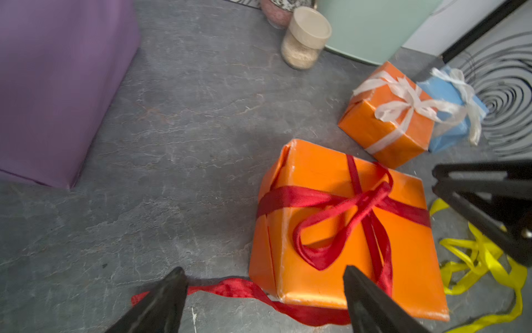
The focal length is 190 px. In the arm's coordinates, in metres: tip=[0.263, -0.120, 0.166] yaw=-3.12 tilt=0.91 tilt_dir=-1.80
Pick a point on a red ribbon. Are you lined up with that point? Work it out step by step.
Red ribbon: pixel (229, 288)
Where the gripper would land if it went straight down: (225, 261)
Gap right in the picture ≈ 0.006 m
Gap up in the picture ≈ -0.026 m
Picture right, in the arm's axes = (cos(yaw), sin(yaw)) = (cos(-3.12), sin(-3.12)) = (-1.000, -0.022)
Picture up, in the arm's axes = (-sin(yaw), cos(yaw)) = (0.022, -1.000)
Move = gap right × picture right + gap up × picture up = 0.006 × (-1.000, -0.022) + (-0.026) × (0.022, -1.000) = (-0.007, 0.026) m
Goal = tip + move = (0.263, -0.120) + (-0.007, 0.026) = (0.256, -0.094) m
Distance to move = √((-0.007)² + 0.026²) = 0.027 m
Lined up (within 0.02 m)? 0.027 ≥ 0.02, so no
